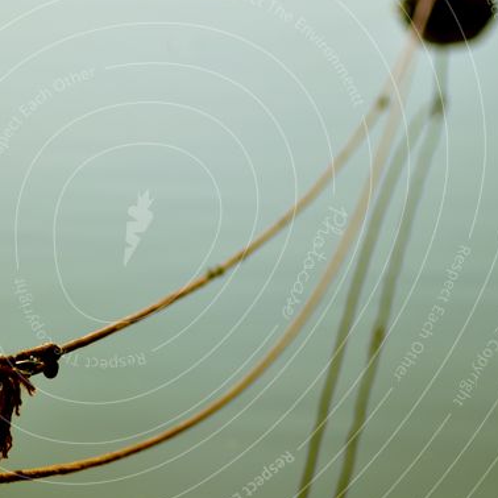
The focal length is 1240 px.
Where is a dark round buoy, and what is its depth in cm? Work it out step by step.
Position in the image: (453, 9)
Endpoints: (403, 15), (494, 4)
Size in the image = sqrt((494 - 403)**2 + (15 - 4)**2) = 92 px
Physical size ~ 34.0 cm
Distance from the camera = focal length * physical size / size in the image = 1240 * 34.0 / 92 = 458.3 cm
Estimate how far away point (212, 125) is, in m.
4.640
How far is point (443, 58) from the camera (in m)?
4.676
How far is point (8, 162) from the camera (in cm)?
460.8
